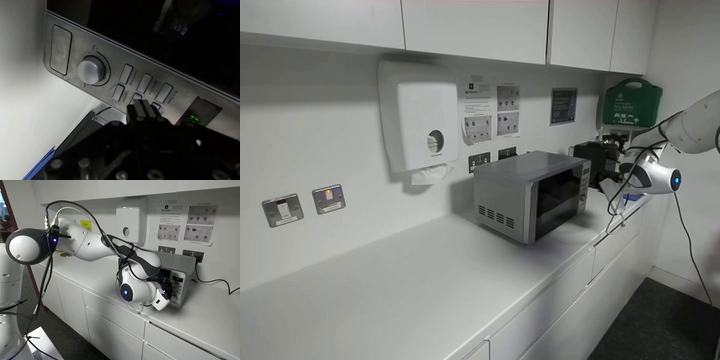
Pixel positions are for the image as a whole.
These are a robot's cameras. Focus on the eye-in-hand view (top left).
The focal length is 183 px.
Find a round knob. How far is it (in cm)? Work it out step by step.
Pixel: (91, 70)
Endpoints: (82, 60), (100, 80)
Size in pixels = √((100 − 82)² + (80 − 60)²) = 27 px
Real size ≈ 2.8 cm
Distance from the camera = focal length × real size / size in pixels = 183 × 2.8 / 27 = 19.0 cm
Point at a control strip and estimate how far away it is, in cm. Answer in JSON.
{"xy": [104, 53], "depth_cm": 18.7}
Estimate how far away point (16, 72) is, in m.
0.218
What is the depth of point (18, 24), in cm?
18.8
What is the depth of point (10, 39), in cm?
18.7
